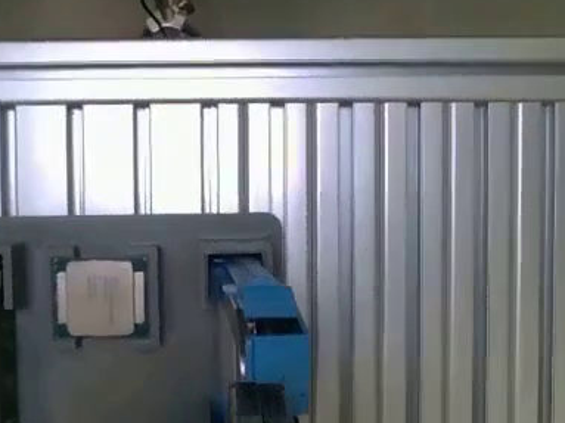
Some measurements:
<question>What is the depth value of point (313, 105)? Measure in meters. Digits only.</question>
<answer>0.346</answer>
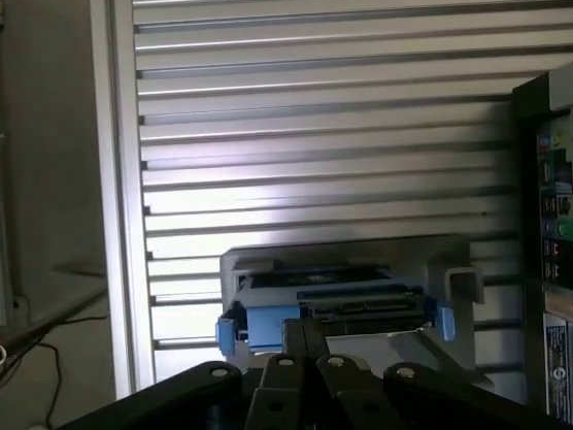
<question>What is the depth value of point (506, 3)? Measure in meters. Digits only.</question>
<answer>0.350</answer>
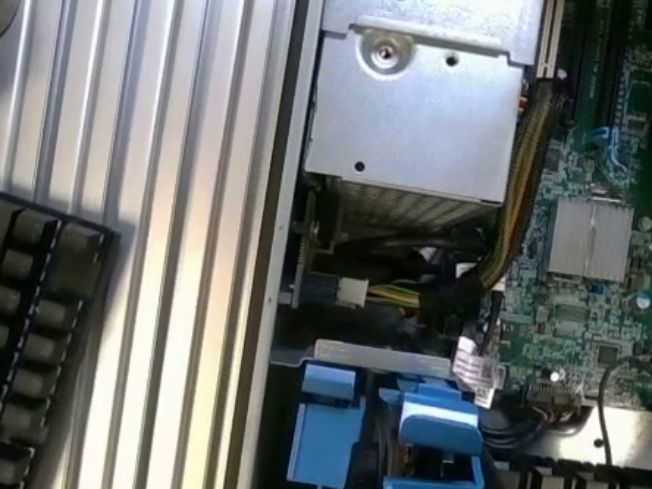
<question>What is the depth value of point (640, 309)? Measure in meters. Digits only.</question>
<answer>0.312</answer>
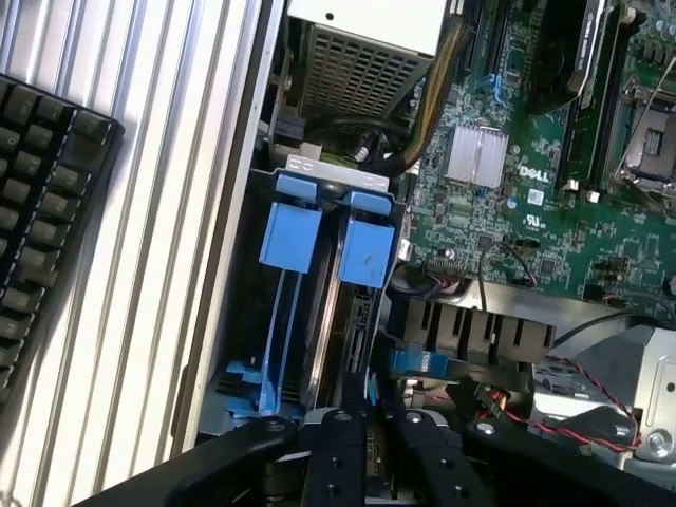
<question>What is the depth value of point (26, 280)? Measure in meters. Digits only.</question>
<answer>0.280</answer>
